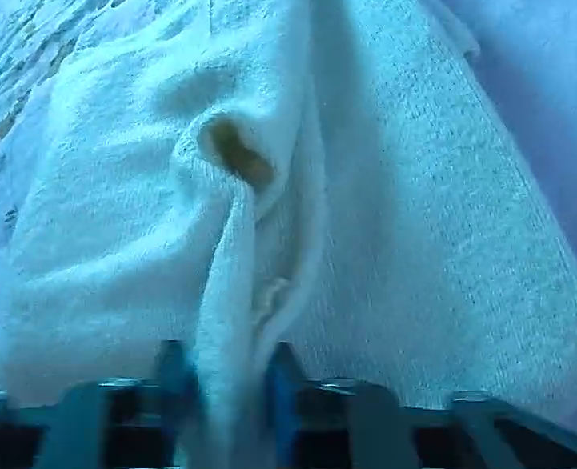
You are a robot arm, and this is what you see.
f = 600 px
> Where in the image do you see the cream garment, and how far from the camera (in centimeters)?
(306, 173), 16.6 centimeters
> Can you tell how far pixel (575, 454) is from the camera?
7.2 centimeters
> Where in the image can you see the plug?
No plug in this image
